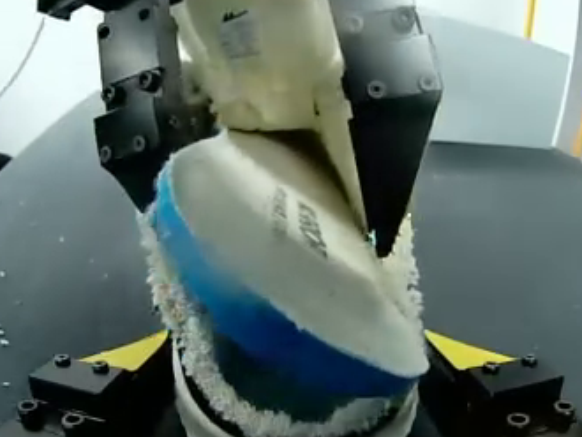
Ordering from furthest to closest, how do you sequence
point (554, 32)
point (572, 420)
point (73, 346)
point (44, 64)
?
point (554, 32) > point (44, 64) > point (73, 346) > point (572, 420)

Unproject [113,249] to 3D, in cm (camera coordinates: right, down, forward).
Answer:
(-9.5, 1.7, 18.4)

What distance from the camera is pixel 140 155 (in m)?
0.106

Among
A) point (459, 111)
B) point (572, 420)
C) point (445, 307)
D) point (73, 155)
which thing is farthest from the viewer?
point (459, 111)

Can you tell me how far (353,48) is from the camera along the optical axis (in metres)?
0.088

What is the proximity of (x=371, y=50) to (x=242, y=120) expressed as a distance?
1.68 inches

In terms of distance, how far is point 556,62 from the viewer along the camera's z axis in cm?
35.3

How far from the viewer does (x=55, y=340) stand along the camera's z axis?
0.409 feet

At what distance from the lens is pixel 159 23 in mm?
99

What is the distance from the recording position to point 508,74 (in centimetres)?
35.8

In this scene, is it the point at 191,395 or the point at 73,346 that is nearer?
the point at 191,395

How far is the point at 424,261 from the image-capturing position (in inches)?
7.51

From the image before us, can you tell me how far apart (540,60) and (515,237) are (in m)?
0.289

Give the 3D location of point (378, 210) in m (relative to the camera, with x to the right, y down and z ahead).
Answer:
(0.023, -0.002, 0.097)

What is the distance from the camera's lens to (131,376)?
3.27 inches

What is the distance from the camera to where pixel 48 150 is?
31.4cm

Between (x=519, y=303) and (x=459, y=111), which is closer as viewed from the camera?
(x=519, y=303)

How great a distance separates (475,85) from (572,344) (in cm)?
31.9

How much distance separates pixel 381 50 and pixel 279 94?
0.032 m

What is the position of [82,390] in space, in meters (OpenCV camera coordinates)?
(-0.047, 0.039, 0.068)

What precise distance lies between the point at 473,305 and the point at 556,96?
15.54 inches

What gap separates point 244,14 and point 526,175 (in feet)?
1.119
